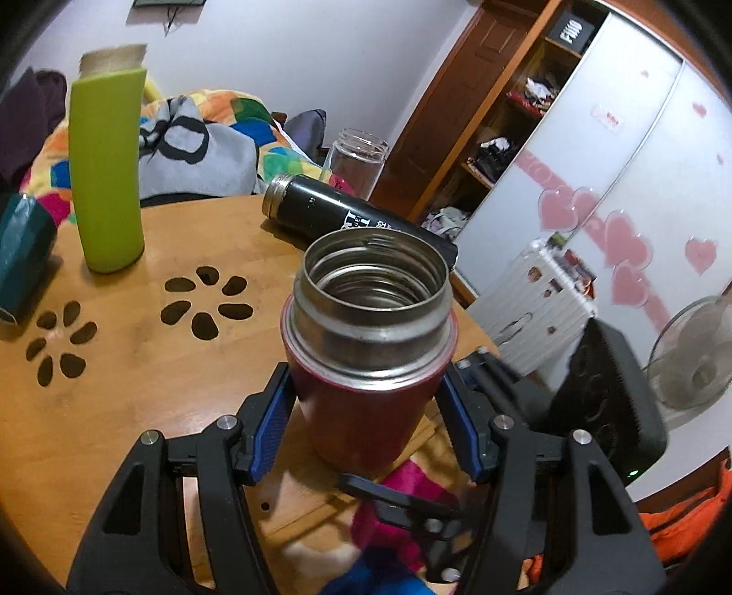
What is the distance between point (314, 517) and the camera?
124 millimetres

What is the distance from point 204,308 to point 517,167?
57.40 inches

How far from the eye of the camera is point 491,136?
133.7cm

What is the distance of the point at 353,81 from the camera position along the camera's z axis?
5.313 feet

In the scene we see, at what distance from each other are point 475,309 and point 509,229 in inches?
20.86

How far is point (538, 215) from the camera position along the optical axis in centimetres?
114.2

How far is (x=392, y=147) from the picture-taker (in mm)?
2388

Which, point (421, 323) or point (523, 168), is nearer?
point (421, 323)

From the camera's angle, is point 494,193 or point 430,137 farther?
point 430,137

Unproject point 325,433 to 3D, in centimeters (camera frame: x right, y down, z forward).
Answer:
(-1.6, 5.6, 10.3)

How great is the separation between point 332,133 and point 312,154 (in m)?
0.450

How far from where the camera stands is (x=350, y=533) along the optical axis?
0.125m

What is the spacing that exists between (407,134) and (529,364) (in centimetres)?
216.4

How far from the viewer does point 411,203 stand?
2195 mm

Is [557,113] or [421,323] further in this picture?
[557,113]

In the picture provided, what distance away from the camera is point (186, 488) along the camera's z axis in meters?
0.104

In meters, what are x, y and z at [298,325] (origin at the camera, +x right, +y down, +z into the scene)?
(-0.020, 0.009, 0.079)
